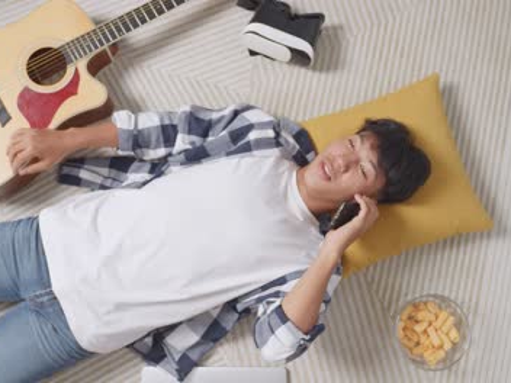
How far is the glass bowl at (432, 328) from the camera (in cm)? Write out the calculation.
Edges: (432, 294), (432, 370)
Physical size: about 18.8 cm
Size in the image = 370 - 294 = 76 px
Focal length: about 590 px
Depth = focal length * physical size / size in the image = 590 * 18.8 / 76 = 145.9 cm
